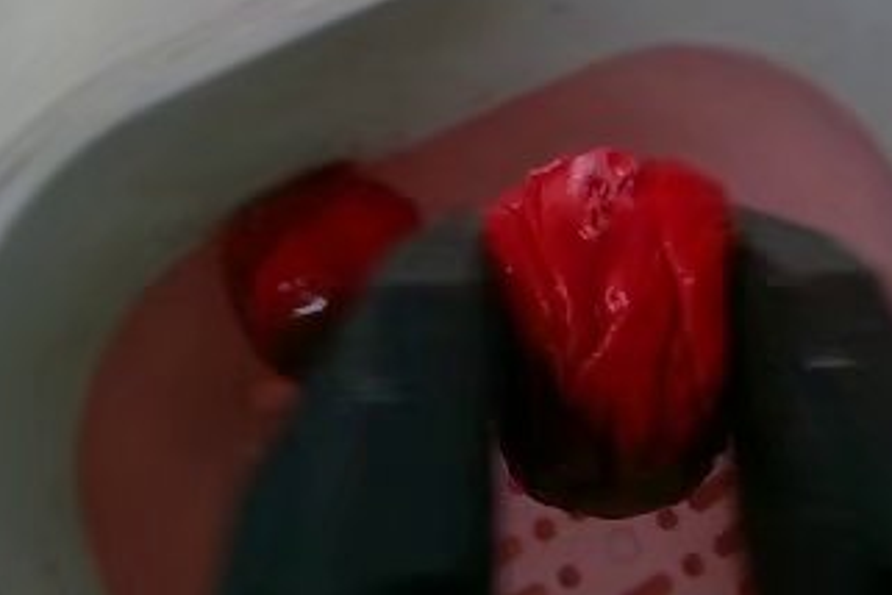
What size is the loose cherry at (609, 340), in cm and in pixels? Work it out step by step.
Actual span ≈ 2.9 cm
Edges: (609, 148), (609, 518)
Span in the image = 518 − 148 = 370 px
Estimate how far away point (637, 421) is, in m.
0.077
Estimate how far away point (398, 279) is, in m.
0.080
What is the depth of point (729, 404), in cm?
8.1
